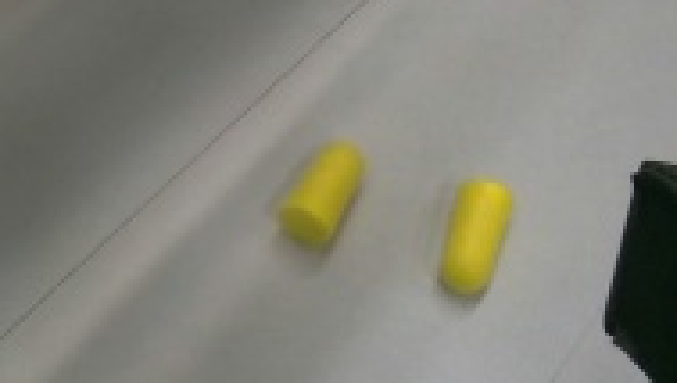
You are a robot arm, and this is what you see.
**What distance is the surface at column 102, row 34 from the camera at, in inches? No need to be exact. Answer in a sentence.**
The range from the camera to the surface at column 102, row 34 is 8 in.

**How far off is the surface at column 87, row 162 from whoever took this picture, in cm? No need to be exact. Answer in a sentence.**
The camera is separated from the surface at column 87, row 162 by 17 cm.

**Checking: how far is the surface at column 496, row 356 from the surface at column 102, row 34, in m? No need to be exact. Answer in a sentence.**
The estimated distance from the surface at column 102, row 34 to the surface at column 496, row 356 is 0.12 m.

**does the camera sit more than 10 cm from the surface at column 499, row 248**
yes

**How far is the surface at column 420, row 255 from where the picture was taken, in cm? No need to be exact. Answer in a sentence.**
The surface at column 420, row 255 sits 18 cm from the camera.

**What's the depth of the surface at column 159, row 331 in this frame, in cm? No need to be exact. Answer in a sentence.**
Relative to the camera, the surface at column 159, row 331 sits at a depth of 16 cm.

